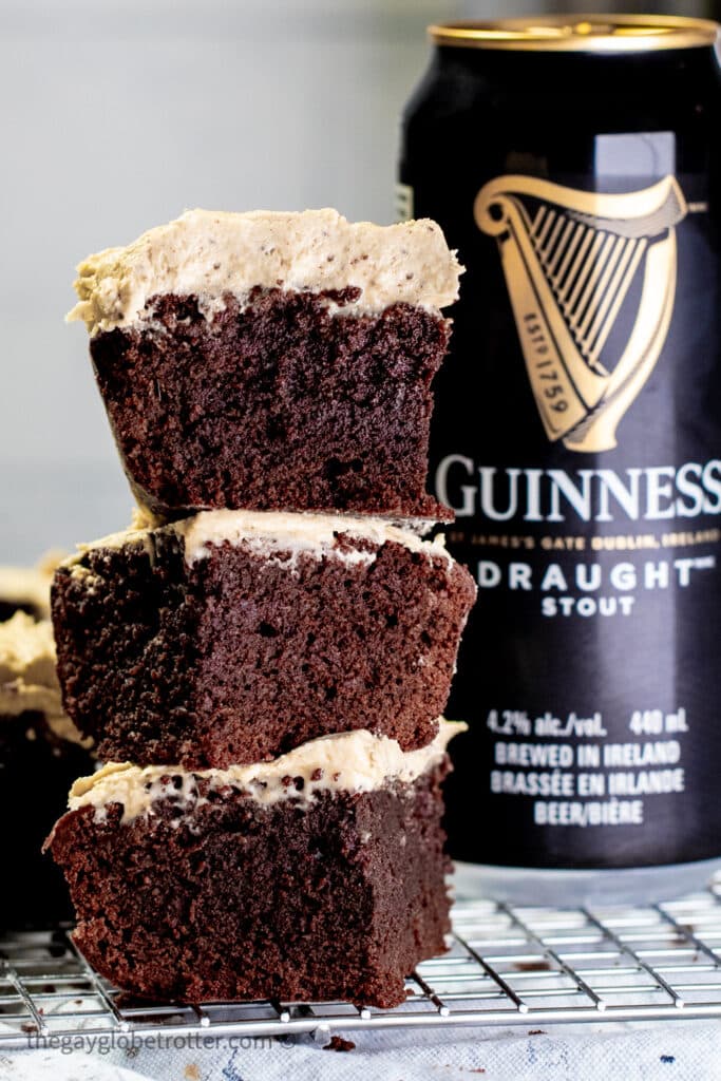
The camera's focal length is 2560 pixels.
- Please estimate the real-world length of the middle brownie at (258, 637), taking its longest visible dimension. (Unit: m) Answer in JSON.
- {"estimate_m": 0.069}
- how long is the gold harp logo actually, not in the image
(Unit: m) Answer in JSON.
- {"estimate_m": 0.049}
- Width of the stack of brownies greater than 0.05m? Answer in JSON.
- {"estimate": true}
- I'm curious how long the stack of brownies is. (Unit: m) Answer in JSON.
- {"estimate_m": 0.133}
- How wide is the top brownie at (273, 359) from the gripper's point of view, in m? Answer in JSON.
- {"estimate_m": 0.057}
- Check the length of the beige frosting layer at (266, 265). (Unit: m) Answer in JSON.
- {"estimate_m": 0.063}
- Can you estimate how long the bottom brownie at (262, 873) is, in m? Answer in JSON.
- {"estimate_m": 0.065}
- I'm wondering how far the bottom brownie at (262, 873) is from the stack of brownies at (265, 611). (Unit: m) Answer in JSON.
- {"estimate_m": 0.047}
